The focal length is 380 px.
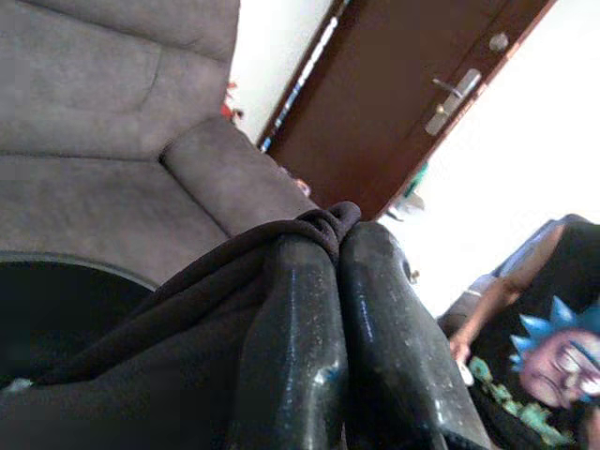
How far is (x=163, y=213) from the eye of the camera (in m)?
0.83

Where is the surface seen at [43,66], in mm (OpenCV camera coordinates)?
(-460, -278, 670)

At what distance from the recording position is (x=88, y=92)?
751mm

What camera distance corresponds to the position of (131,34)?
0.77 m

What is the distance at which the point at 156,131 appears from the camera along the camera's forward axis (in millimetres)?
903

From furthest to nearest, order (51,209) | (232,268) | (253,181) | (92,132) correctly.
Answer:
1. (253,181)
2. (92,132)
3. (51,209)
4. (232,268)

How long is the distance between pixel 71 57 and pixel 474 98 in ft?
3.72

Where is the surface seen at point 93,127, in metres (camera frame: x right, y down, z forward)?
(-0.442, -0.201, 0.797)

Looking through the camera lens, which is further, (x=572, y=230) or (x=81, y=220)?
(x=572, y=230)

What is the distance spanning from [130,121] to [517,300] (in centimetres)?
99.6

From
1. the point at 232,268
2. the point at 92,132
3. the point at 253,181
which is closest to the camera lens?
the point at 232,268

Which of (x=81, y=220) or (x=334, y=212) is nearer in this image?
(x=334, y=212)

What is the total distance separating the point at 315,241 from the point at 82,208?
2.480ft

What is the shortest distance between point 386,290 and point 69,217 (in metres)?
0.75

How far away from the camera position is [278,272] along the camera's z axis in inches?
2.93

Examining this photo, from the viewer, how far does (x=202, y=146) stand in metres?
0.96

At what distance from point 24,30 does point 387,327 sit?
815 mm

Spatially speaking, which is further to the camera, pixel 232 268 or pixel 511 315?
pixel 511 315

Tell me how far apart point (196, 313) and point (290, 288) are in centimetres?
5.1

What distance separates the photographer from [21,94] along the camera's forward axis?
66.5 centimetres

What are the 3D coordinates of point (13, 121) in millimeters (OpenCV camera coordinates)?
(-519, -181, 677)

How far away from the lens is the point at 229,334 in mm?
90

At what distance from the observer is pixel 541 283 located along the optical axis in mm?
885
